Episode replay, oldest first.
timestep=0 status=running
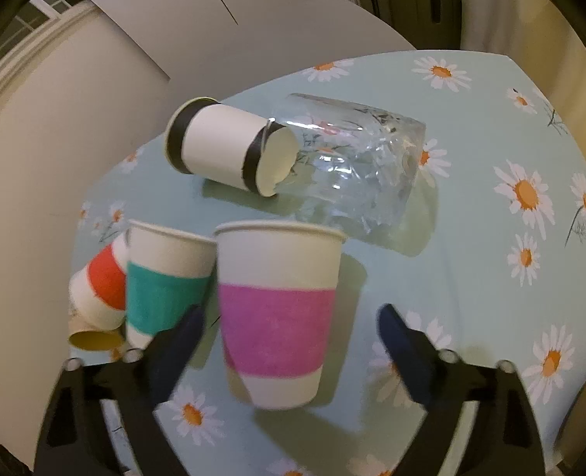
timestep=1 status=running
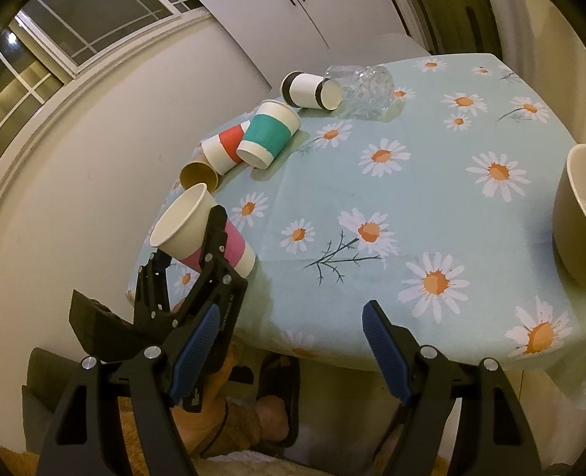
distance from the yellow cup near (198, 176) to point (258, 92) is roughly 1370 millimeters
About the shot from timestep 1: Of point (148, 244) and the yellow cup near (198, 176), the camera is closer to the yellow cup near (198, 176).
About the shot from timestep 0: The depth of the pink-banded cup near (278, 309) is 98 millimeters.
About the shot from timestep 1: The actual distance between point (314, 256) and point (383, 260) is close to 68 millimeters.
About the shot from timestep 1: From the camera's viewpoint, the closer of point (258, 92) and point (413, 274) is point (413, 274).
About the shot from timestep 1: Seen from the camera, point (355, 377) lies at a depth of 493 millimeters.
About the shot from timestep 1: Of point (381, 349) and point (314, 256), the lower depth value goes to point (381, 349).
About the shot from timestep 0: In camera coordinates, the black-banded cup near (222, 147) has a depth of 143 millimeters.
